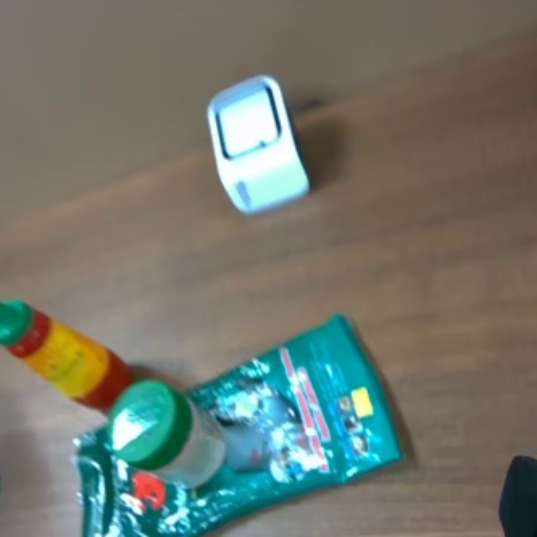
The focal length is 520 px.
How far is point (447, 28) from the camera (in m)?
0.577
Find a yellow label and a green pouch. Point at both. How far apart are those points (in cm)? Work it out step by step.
Yellow label: pixel (70, 360), depth ~ 47.4 cm
Green pouch: pixel (295, 403), depth ~ 43.2 cm
Offset in the image plane ~ 20.3 cm
Depth offset = 47.4 - 43.2 = 4.2 cm
Total distance = sqrt(offset in the image plane**2 + depth offset**2) = sqrt(20.3**2 + 4.2**2) = 20.7 cm
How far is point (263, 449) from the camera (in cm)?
42.7
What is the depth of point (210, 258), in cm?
59.7
